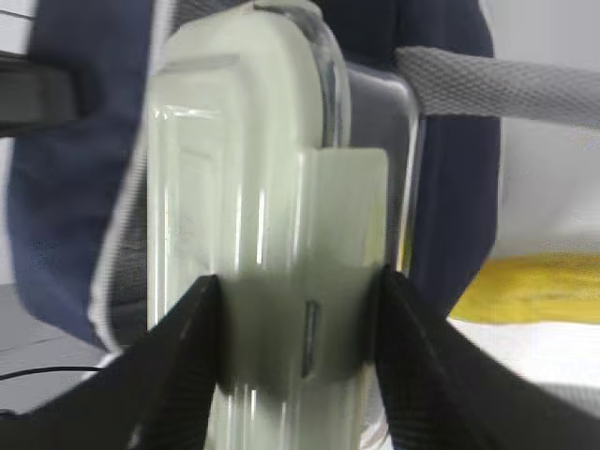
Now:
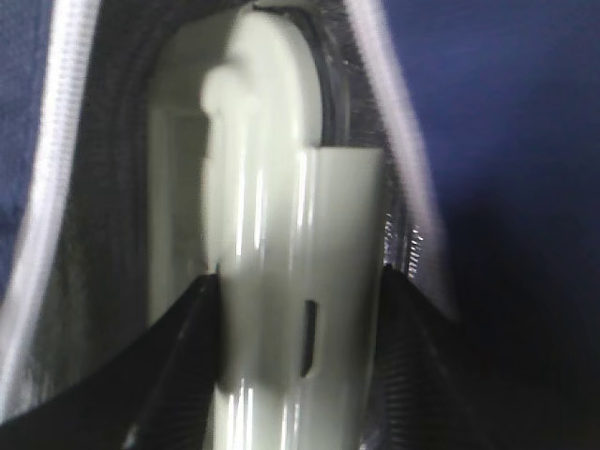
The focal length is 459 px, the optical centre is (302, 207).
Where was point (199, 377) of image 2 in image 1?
on the gripper
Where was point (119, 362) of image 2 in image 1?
on the gripper
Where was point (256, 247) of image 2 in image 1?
moved
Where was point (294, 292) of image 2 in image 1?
moved
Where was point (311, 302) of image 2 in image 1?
moved
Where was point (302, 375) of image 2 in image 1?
moved
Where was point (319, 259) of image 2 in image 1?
moved
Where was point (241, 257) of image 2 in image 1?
moved
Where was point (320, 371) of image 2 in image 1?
moved
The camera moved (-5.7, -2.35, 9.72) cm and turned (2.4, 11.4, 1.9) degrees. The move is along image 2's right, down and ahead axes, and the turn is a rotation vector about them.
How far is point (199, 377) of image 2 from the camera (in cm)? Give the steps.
In image 1: it moves with the camera, so can't triangulate
Depth by eye ≈ 8.9 cm
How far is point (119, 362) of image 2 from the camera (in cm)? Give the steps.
In image 1: it moves with the camera, so can't triangulate
Depth by eye ≈ 7.9 cm
